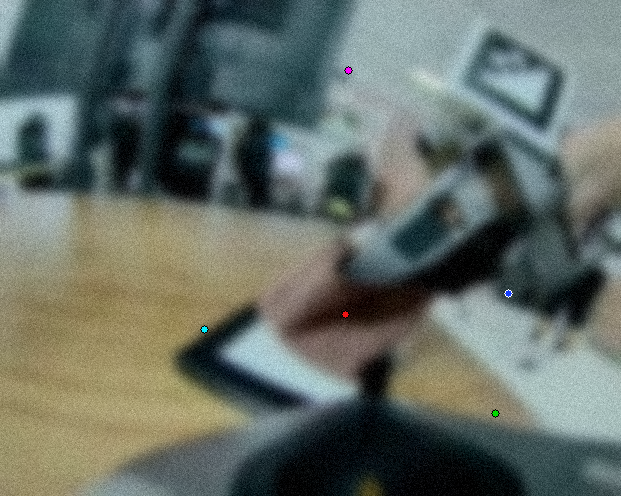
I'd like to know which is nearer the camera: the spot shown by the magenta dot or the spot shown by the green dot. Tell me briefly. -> Going with the spot shown by the green dot.
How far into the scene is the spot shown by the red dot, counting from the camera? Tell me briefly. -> Around 12.9 centimetres.
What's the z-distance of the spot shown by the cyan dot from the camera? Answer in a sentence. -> It's roughly 16.5 centimetres from the lens.
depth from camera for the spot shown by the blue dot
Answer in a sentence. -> It's roughly 217.1 centimetres from the lens.
